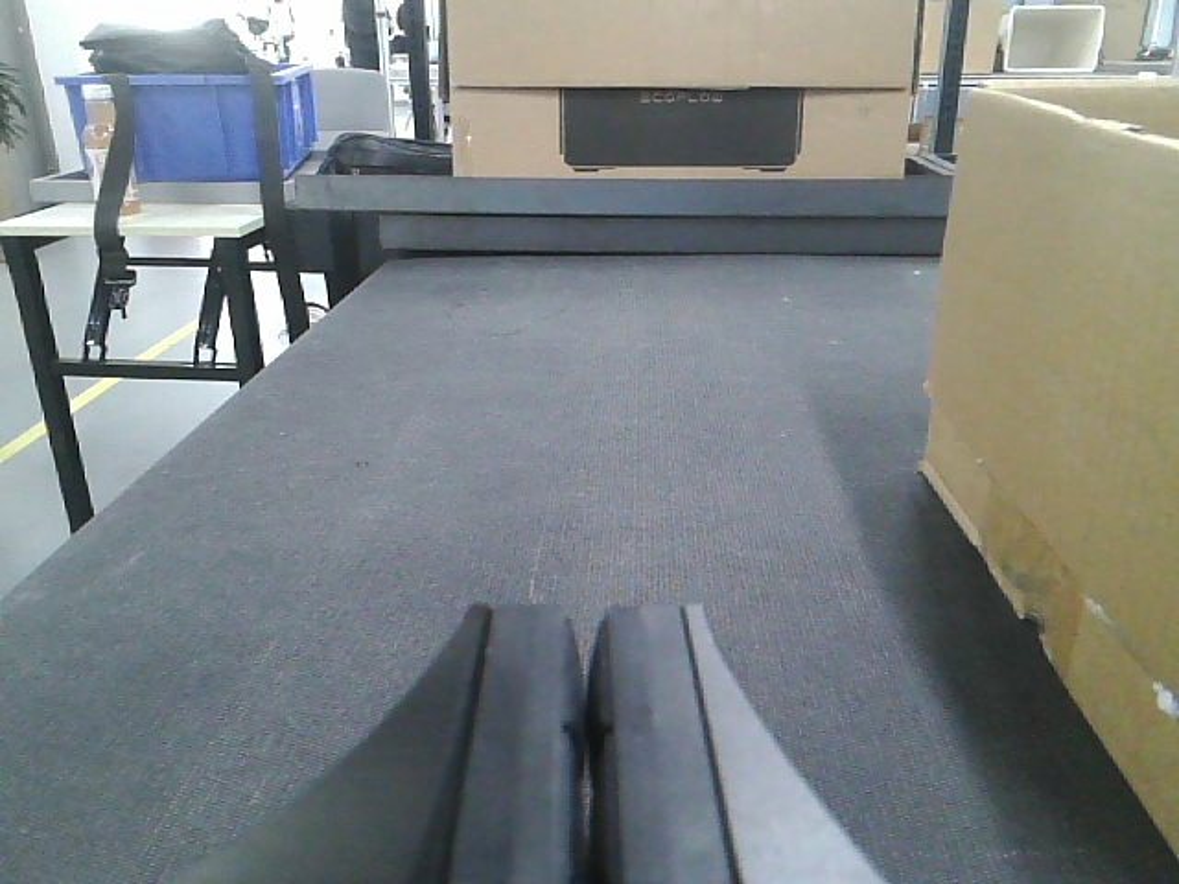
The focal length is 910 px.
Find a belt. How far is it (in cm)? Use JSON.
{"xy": [553, 442], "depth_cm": 55.9}
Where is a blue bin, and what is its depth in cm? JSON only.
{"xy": [185, 118], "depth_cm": 152.4}
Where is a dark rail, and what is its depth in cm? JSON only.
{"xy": [629, 192], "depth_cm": 101.0}
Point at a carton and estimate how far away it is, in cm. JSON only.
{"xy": [1060, 352], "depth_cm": 33.4}
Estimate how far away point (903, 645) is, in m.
0.367
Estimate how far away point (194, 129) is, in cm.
153.1
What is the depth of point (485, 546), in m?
0.443
